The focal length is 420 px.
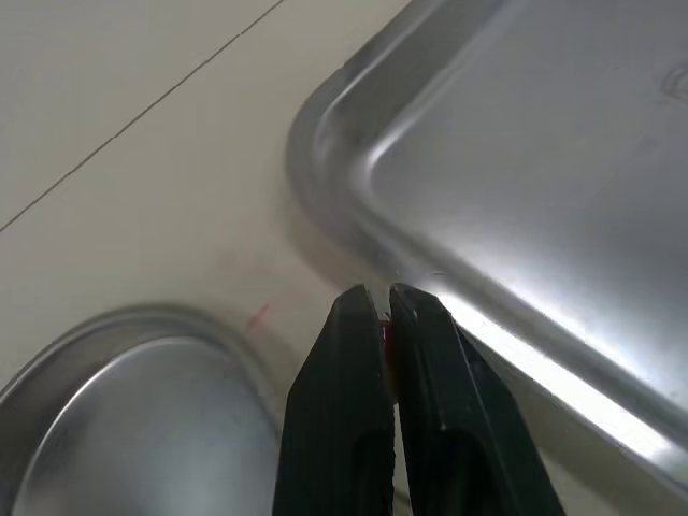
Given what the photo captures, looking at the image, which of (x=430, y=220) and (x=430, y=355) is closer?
(x=430, y=355)

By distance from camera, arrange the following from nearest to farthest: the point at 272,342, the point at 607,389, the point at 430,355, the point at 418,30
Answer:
the point at 430,355 → the point at 607,389 → the point at 272,342 → the point at 418,30

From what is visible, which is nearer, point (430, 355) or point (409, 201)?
point (430, 355)

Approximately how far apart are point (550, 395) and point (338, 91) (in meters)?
0.137

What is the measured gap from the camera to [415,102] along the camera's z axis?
0.196 m

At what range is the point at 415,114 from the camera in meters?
0.193

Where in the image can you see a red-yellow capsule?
[385, 330]

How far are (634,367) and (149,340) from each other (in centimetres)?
16.8

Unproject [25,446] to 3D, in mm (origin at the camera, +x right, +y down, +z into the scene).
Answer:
(-113, 66, 147)

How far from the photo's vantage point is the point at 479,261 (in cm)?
15.7

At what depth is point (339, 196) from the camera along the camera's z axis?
16.4cm

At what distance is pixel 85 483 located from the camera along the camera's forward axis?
146 mm

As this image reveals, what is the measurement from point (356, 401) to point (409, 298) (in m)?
0.030

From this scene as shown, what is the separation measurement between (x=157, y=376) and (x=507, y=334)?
12.6 cm

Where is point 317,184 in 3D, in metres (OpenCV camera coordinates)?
(-0.011, -0.027, 0.158)

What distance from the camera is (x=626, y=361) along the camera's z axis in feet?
0.434

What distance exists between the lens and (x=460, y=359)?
0.226 ft

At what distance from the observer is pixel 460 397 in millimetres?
63
